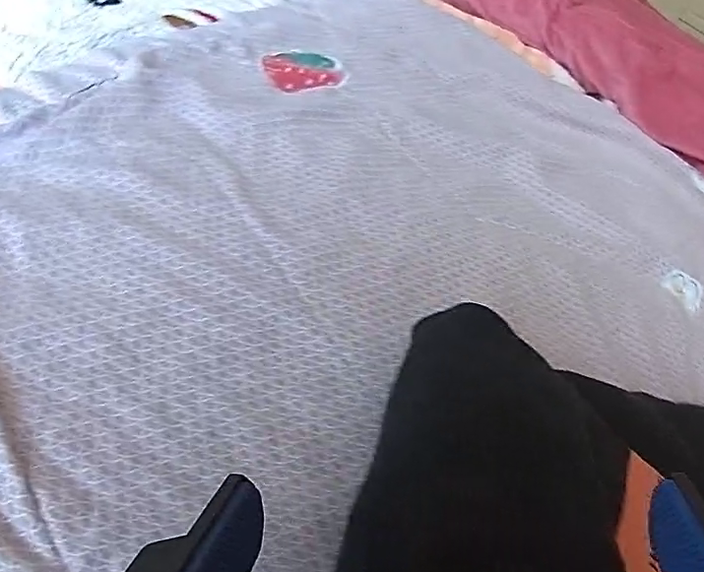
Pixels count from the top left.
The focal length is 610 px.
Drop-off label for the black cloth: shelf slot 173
<question>Which is nearer to the camera, would you say: point (x=662, y=199) or the point at (x=698, y=119)?</question>
<answer>point (x=662, y=199)</answer>
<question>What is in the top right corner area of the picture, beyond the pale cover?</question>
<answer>There is a pinkish-red piece of soft fabric there.</answer>
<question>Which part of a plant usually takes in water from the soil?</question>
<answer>The roots</answer>
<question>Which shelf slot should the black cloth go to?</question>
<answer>Shelf slot 173</answer>
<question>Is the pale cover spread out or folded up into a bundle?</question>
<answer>It is spread out, with some wrinkles.</answer>
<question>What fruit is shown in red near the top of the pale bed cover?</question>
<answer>A red strawberry with a green top is shown there.</answer>
<question>What distance is the lilac strawberry-print bed at (x=257, y=257) from the camera at?</question>
<answer>24.2cm</answer>
<question>How far back from point (x=131, y=245) is point (x=625, y=115) along the optical axis?</question>
<answer>33.1cm</answer>
